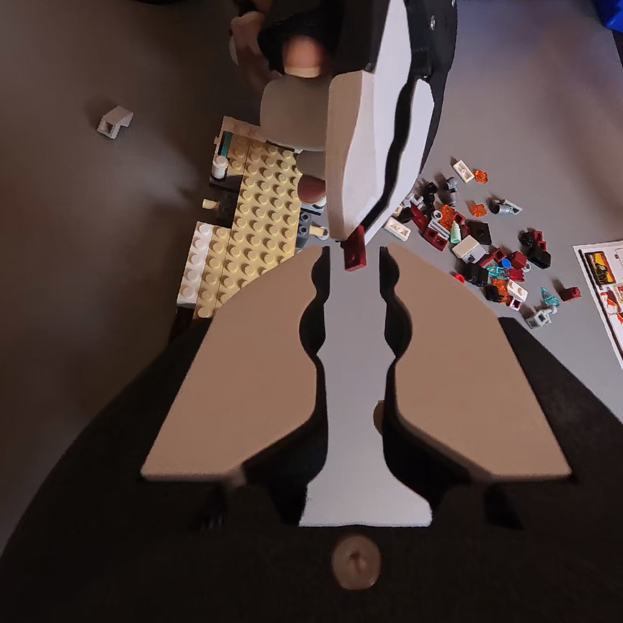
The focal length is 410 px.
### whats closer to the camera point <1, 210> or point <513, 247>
point <1, 210>

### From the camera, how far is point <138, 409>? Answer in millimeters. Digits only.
79

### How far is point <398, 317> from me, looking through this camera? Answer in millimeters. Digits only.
96

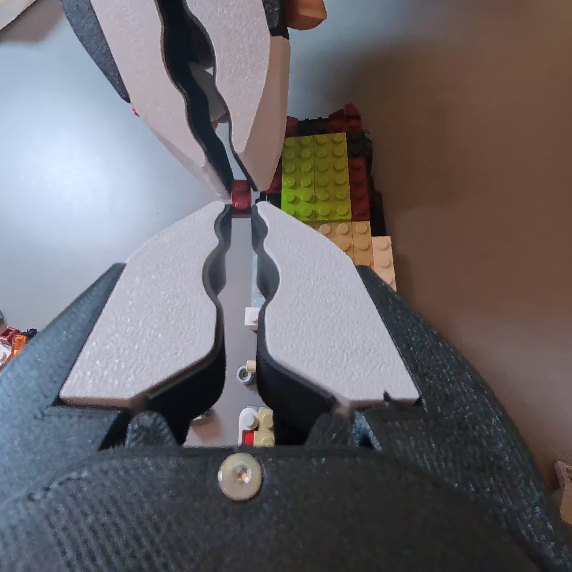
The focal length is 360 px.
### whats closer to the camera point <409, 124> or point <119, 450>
point <119, 450>

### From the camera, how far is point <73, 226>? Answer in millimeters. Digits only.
208

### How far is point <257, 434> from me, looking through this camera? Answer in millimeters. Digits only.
151

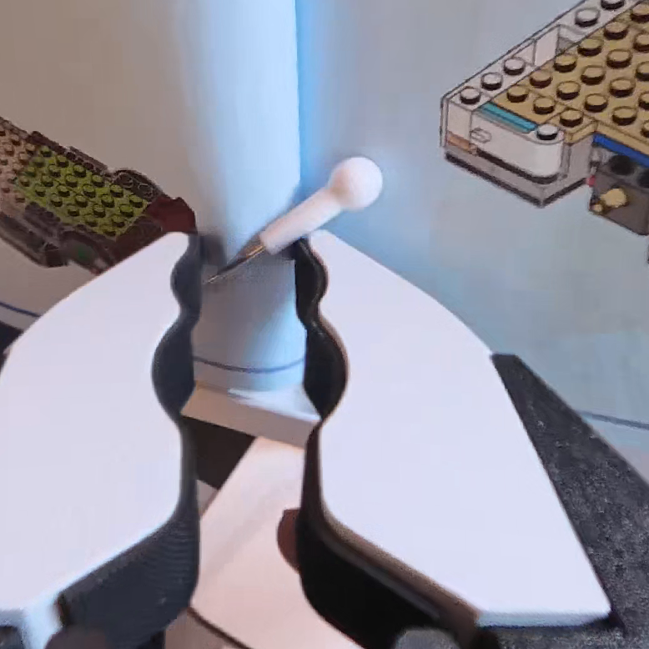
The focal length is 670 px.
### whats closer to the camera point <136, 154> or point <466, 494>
point <466, 494>

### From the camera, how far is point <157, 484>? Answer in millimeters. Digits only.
75

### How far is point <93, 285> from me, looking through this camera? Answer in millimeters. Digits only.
105

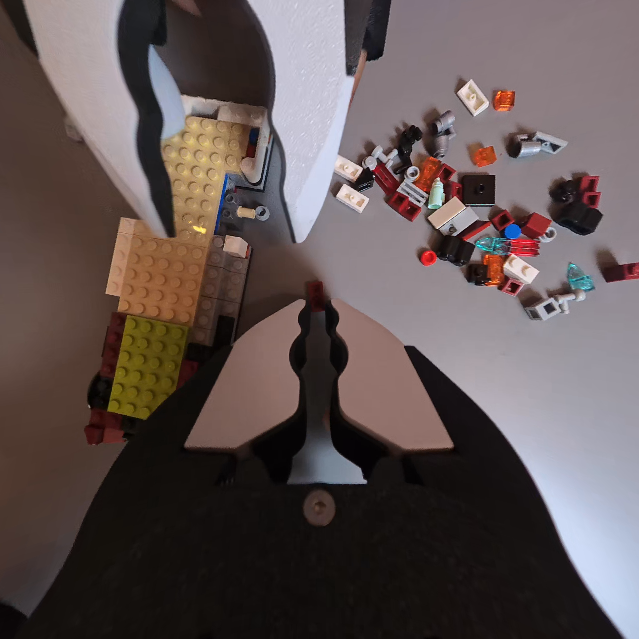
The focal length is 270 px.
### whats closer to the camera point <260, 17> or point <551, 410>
point <260, 17>

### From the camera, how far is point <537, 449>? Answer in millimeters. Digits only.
140

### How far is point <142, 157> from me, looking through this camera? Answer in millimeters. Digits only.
90

